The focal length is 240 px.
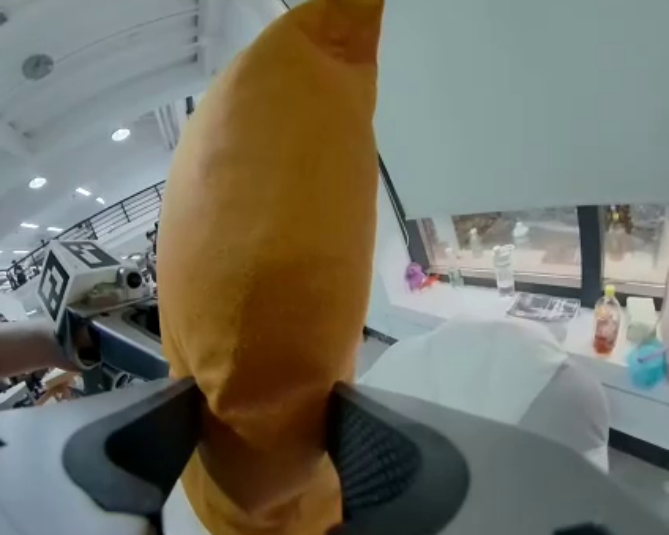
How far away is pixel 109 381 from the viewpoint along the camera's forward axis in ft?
0.475

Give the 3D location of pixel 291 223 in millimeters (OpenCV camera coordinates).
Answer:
(-13, -14, 73)

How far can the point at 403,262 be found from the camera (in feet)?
4.952

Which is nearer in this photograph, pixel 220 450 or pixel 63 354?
pixel 220 450

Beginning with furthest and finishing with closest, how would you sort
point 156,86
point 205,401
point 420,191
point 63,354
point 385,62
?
point 156,86 → point 420,191 → point 385,62 → point 63,354 → point 205,401

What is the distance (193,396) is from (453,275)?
1390 mm

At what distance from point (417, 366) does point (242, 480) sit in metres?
0.945

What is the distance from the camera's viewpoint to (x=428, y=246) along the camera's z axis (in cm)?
154.8

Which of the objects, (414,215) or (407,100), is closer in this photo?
(407,100)

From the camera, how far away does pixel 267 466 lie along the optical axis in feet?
0.250

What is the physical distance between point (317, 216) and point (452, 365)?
95.3cm

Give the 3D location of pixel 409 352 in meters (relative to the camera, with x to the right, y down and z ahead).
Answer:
(0.303, 0.330, 0.932)

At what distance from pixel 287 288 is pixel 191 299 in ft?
0.119

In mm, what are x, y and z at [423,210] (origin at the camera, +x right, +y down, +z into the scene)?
(495, -305, 1315)

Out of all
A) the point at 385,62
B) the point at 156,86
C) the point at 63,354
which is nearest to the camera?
the point at 63,354

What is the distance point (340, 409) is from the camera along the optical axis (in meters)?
0.083

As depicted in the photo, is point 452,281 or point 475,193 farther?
point 452,281

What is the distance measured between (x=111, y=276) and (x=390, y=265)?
55.70 inches

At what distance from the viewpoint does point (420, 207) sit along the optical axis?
1319 mm

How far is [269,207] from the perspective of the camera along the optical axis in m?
0.072

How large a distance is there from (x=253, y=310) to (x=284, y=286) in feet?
0.042

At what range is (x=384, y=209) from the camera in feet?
4.686

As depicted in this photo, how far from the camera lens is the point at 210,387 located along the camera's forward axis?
72 millimetres
